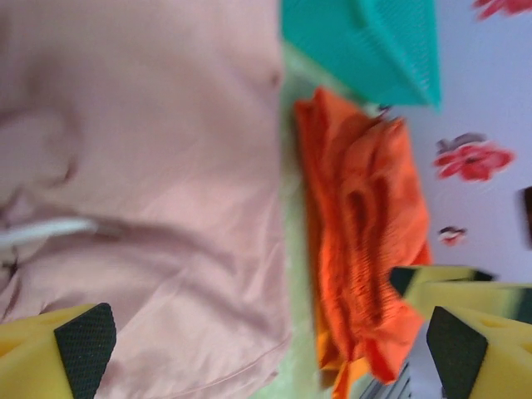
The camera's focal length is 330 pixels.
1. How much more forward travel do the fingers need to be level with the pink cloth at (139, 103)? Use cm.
Roughly 13.9 centimetres ahead of the tips.
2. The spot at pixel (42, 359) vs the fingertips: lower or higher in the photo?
In the photo, the spot at pixel (42, 359) appears lower than the fingertips.
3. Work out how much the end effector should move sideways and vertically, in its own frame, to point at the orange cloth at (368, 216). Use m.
It's 0.094 metres to the right and 0.096 metres down.
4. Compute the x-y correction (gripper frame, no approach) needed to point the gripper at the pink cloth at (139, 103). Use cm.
The sideways and vertical offset from the gripper's axis to the pink cloth at (139, 103) is 8.4 centimetres to the left and 2.5 centimetres up.
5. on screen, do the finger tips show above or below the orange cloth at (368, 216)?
The finger tips appear below the orange cloth at (368, 216) in the 2D image.
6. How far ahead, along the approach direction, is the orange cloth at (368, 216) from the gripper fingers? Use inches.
I'd say 7.9 inches.
